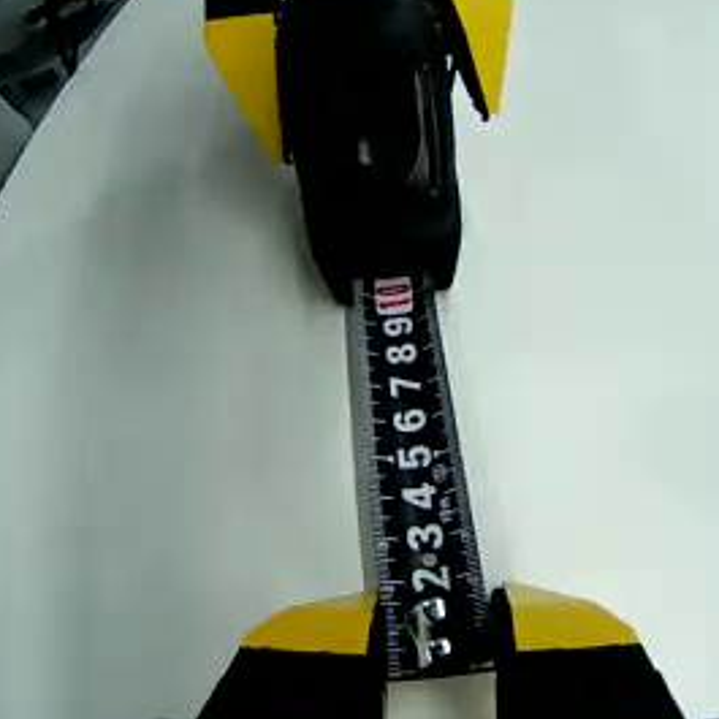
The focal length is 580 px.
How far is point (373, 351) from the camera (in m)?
0.152
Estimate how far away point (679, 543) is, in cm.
12.7
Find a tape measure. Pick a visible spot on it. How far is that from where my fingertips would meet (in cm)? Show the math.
Where the fingertips would meet: pixel (441, 587), depth ≈ 12.5 cm
Tape measure: pixel (416, 514), depth ≈ 12.7 cm
Forward = object depth − fingertip depth = 12.7 − 12.5 = 0.2 cm
Right of the fingertips ≈ -0.6 cm
Down from the fingertips ≈ -1.8 cm
Total distance = √(forward² + right² + down²) = √(0.2² + (-0.6)² + (-1.8)²) = 1.9 cm
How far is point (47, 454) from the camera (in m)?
0.151
